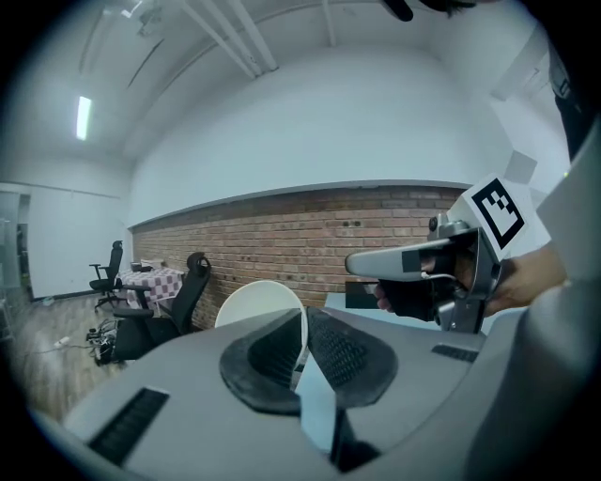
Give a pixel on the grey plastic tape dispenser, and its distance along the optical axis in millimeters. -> not visible
